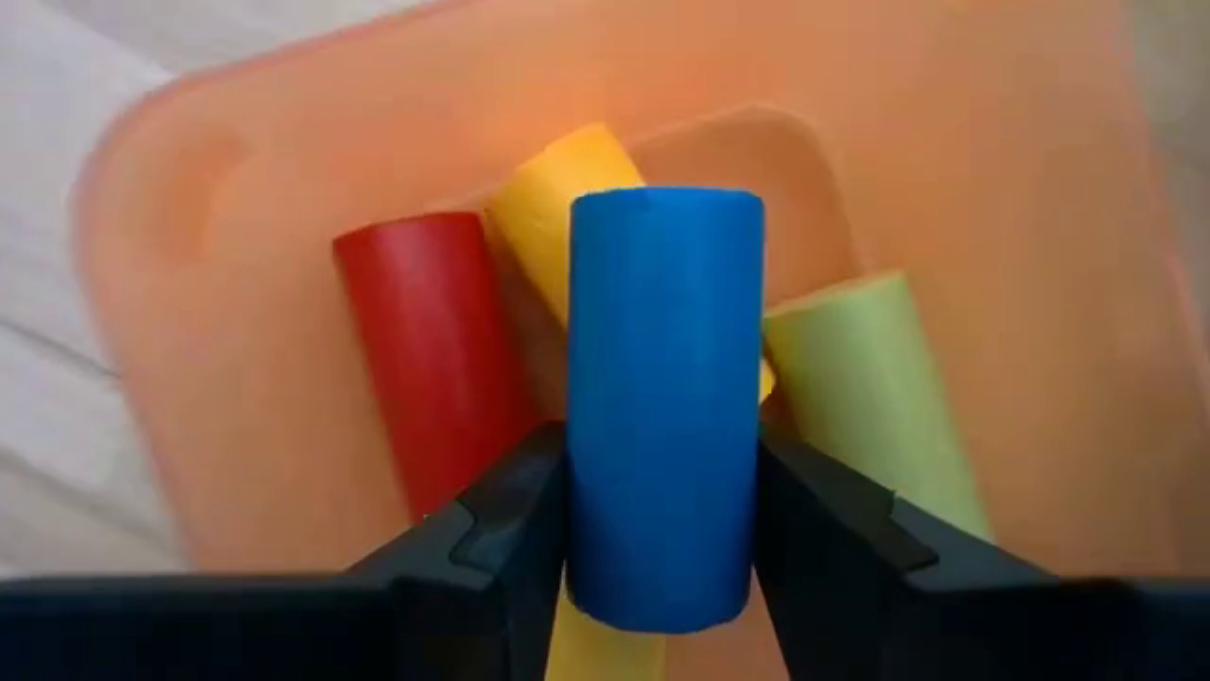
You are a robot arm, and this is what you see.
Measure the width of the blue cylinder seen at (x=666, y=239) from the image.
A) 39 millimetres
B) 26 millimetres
B)
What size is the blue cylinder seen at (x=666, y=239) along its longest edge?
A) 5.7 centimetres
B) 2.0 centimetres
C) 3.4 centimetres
A)
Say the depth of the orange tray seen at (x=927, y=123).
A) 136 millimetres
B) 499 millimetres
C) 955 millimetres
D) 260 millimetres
A)
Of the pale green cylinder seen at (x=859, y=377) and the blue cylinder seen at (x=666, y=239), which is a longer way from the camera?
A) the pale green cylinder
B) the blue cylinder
A)
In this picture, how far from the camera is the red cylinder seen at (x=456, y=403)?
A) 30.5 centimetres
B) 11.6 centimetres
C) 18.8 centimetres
B)
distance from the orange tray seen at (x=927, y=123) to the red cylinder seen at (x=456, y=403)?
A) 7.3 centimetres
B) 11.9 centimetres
B)
